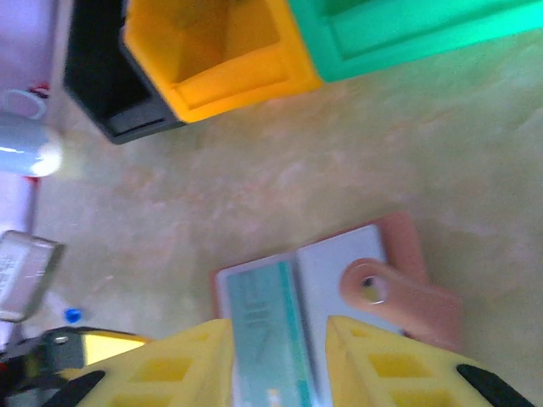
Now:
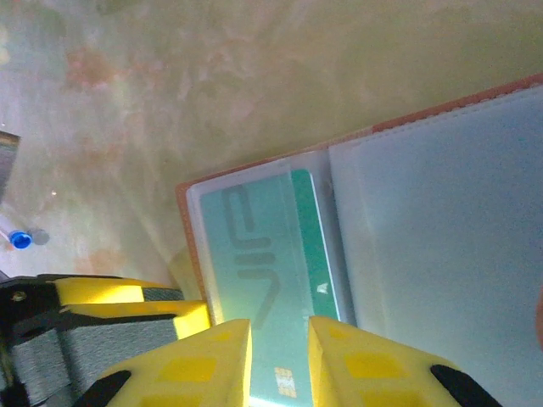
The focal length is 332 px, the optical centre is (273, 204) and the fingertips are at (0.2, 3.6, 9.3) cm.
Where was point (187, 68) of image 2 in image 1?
[220, 200]
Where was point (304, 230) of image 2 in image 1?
[285, 296]
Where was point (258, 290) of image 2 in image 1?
[258, 335]
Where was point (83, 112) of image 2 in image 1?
[144, 220]
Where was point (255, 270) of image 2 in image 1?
[257, 322]
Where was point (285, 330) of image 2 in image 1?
[275, 361]
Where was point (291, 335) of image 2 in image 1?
[278, 364]
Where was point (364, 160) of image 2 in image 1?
[314, 256]
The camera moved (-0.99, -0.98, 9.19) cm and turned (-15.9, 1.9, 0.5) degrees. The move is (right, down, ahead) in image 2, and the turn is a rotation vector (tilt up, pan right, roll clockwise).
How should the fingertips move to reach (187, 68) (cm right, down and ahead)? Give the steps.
Match in image 1: (220, 200)
Lens distortion: small
Without the rotation = (220, 200) rotated by (15.9, -1.9, -0.5) degrees = (206, 105)
Shift in y = 105 - 68 = 37 px
Pixels from centre = 105 - 204 = -99 px
Depth = (focal length · move down - pixels from centre · move ahead) / shift = (332 · (-0.98) - (-99) · 9.19) / 37 = (-325.36 - (-909.81)) / 37 = 584.45 / 37 = 15.8 cm
Right of the camera = (x - centre x) · depth / focal length = (187 - 273) · 15.8 / 332 = -4.1 cm
Down from the camera = (y - centre y) · depth / focal length = (68 - 204) · 15.8 / 332 = -6.5 cm
Offset = (right, down, depth) - fingertips = (-4.1, -6.5, 15.8) - (0.2, 3.6, 9.3) = (-4.3, -10.1, 6.5) cm
If I closed now, would that point be between the fingertips? no
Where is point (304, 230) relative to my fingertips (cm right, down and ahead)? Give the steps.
Match in image 1: (285, 296)
Lens distortion: small
Without the rotation = (285, 296) rotated by (15.9, -1.9, -0.5) degrees = (274, 202)
Shift in x = 274 - 304 = -30 px
Pixels from centre = 274 - 273 = 1 px
Depth = (focal length · move right - pixels from centre · move ahead) / shift = (332 · (-0.99) - 1 · 9.19) / (-30) = (-328.68 - 9.19) / (-30) = -337.87 / (-30) = 11.3 cm
Right of the camera = (x - centre x) · depth / focal length = (304 - 273) · 11.3 / 332 = 1.1 cm
Down from the camera = (y - centre y) · depth / focal length = (230 - 204) · 11.3 / 332 = 0.9 cm
Offset = (right, down, depth) - fingertips = (1.1, 0.9, 11.3) - (0.2, 3.6, 9.3) = (0.9, -2.7, 2.0) cm
If I closed now, would that point be between the fingertips? no
